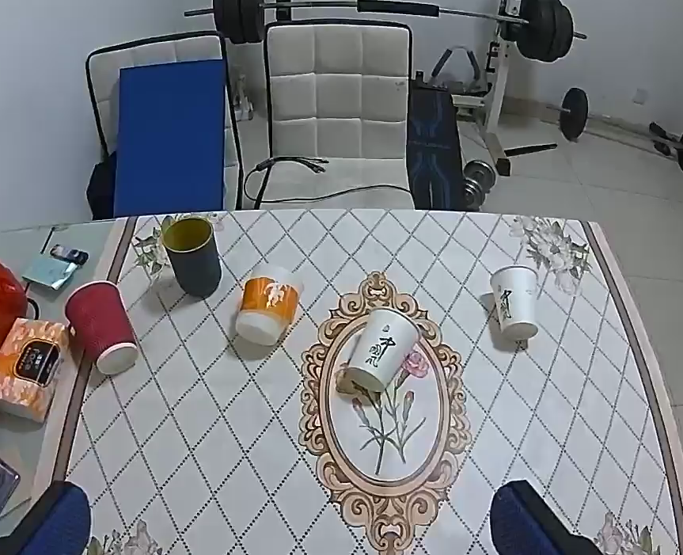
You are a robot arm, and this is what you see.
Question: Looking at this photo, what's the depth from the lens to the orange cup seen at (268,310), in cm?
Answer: Around 61.0 cm.

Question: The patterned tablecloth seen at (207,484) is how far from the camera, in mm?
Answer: Around 516 mm.

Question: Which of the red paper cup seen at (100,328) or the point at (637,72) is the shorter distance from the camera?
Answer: The red paper cup seen at (100,328).

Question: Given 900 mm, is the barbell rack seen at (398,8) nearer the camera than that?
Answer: No.

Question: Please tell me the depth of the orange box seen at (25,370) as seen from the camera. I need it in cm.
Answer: Around 54.4 cm.

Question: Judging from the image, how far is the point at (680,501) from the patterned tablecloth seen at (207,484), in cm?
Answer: Around 64.4 cm.

